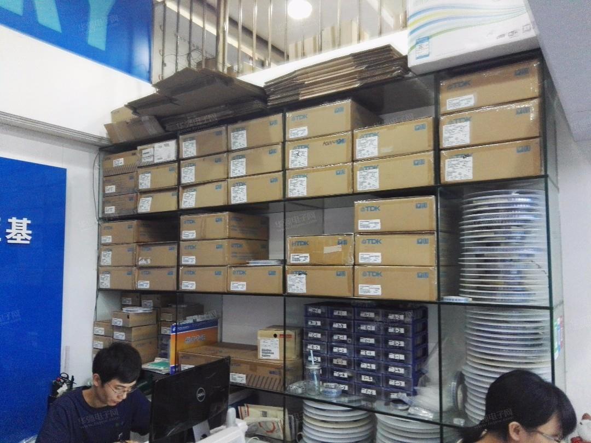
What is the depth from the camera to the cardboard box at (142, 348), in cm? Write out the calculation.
Edges: (120, 341), (158, 341)
Actual size across the view ≈ 23.9 cm
Size in the image = 158 - 120 = 38 px
Focal length ≈ 480 px
Distance from the camera = focal length × actual size / size in the image = 480 × 23.9 / 38 = 301.9 cm
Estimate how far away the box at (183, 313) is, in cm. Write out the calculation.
Edges: (158, 316), (203, 306)
Actual size across the view ≈ 28.2 cm
Size in the image = √((203 - 158)² + (316 - 306)²) = 46 px
Distance from the camera = focal length × actual size / size in the image = 480 × 28.2 / 46 = 294.3 cm
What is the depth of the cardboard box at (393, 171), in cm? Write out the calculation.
Edges: (353, 177), (434, 168)
Actual size across the view ≈ 36.8 cm
Size in the image = √((434 - 353)² + (177 - 168)²) = 81 px
Distance from the camera = focal length × actual size / size in the image = 480 × 36.8 / 81 = 218.1 cm
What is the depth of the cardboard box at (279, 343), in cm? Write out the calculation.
Edges: (257, 343), (301, 343)
Actual size across the view ≈ 23.1 cm
Size in the image = 301 - 257 = 44 px
Distance from the camera = focal length × actual size / size in the image = 480 × 23.1 / 44 = 252.0 cm
